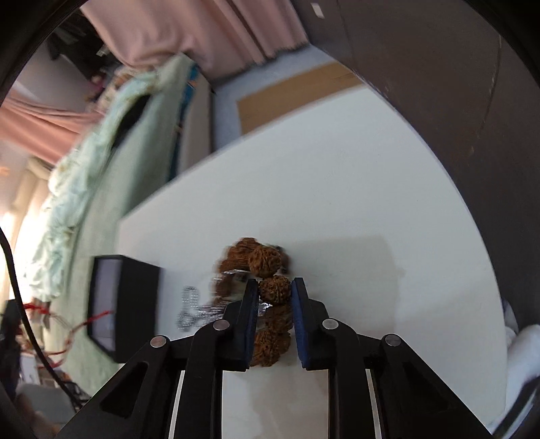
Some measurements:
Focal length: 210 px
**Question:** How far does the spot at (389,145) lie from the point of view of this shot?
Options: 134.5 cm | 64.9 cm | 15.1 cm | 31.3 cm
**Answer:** 15.1 cm

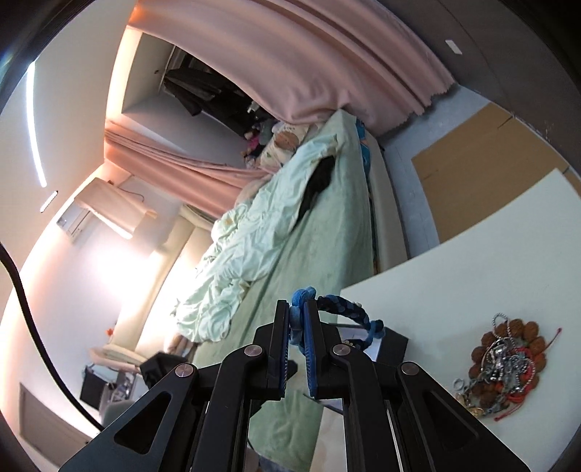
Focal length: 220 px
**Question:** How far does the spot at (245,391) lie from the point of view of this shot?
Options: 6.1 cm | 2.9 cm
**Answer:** 6.1 cm

